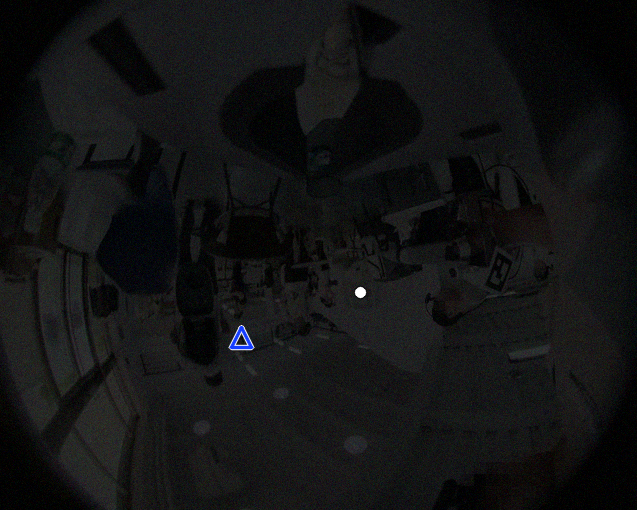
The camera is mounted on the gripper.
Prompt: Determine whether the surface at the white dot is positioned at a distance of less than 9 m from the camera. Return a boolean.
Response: True

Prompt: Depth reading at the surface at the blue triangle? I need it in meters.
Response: It's 5.05 m away.

